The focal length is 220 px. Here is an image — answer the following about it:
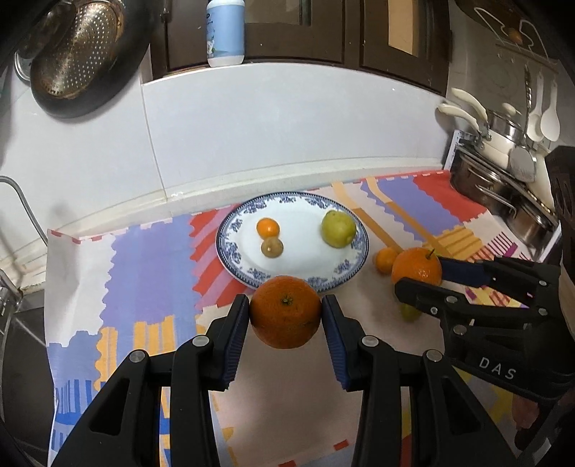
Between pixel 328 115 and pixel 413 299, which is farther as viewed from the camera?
pixel 328 115

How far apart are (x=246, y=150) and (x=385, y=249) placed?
0.266m

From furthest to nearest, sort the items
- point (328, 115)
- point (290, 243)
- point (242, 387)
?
point (328, 115) > point (290, 243) > point (242, 387)

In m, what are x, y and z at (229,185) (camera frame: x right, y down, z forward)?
(-0.097, -0.101, 0.366)

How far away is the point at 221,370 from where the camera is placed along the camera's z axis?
0.067m

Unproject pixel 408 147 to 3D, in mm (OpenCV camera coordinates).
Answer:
(304, -239, 445)

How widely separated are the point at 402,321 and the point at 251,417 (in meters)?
0.193

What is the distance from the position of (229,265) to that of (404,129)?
47.6 centimetres

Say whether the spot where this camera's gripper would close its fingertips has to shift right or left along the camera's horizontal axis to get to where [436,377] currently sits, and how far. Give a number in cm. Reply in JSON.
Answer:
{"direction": "right", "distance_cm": 5.1}

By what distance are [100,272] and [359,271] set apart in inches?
15.97

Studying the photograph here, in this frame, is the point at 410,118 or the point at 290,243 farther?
the point at 410,118

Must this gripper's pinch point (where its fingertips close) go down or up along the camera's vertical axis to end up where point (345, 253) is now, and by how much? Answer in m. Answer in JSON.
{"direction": "up", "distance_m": 0.022}

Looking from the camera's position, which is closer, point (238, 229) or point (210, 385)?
point (210, 385)

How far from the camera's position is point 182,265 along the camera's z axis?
286 millimetres

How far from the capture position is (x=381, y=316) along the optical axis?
0.229m

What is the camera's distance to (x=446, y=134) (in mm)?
452

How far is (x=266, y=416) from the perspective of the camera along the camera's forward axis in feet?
0.503

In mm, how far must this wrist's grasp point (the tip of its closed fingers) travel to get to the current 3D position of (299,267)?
155

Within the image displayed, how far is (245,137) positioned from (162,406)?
1.252 ft

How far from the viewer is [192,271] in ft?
0.914

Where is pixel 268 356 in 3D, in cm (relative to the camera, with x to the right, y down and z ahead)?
(-1.6, 11.2, 19.8)

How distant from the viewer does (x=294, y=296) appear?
0.363 feet

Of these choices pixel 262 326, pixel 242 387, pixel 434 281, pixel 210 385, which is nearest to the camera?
pixel 210 385

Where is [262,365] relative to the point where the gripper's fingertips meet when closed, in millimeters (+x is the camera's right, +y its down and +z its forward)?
(-21, 84, 61)

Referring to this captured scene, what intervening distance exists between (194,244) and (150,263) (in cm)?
7.6

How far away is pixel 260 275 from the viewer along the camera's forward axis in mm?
265

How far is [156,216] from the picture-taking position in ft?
1.113
